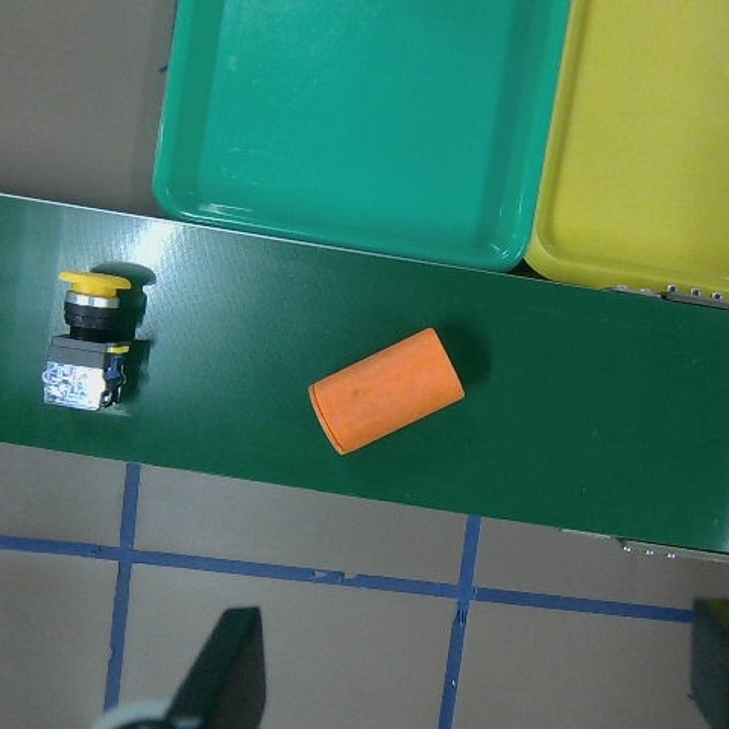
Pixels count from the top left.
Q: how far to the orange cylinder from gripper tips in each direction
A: left: 22 mm, then up: 21 mm, then forward: 239 mm
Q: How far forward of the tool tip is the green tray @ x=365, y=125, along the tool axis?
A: approximately 346 mm
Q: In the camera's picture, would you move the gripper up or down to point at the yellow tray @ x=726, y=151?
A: up
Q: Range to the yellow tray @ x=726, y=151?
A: approximately 491 mm
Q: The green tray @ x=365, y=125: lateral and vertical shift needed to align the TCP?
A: left: 51 mm, then up: 185 mm
